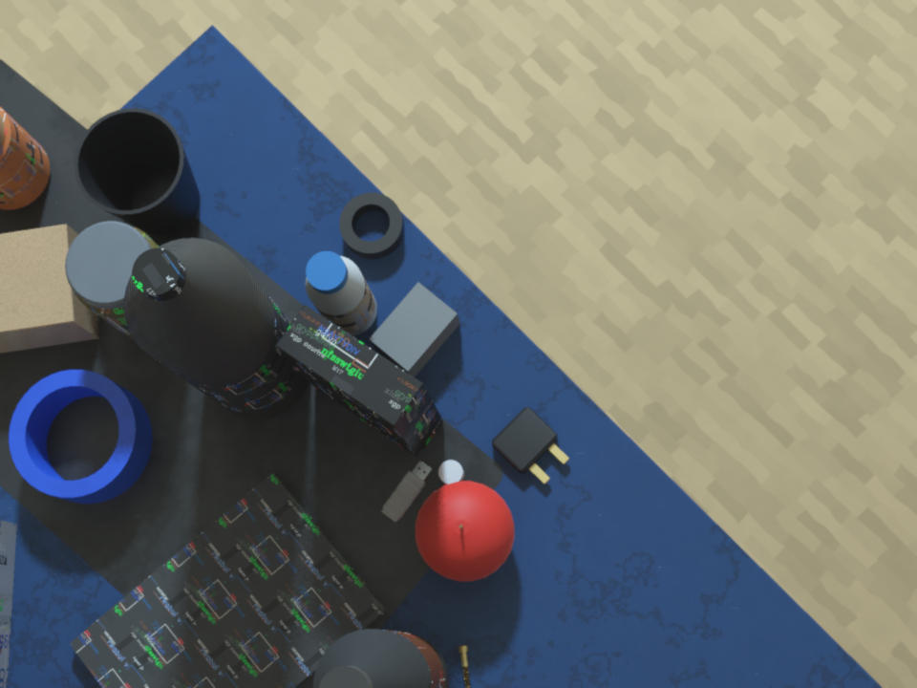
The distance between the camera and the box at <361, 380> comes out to 1019 mm.
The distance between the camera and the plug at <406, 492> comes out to 1163 mm.
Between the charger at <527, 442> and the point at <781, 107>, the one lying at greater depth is the point at <781, 107>.
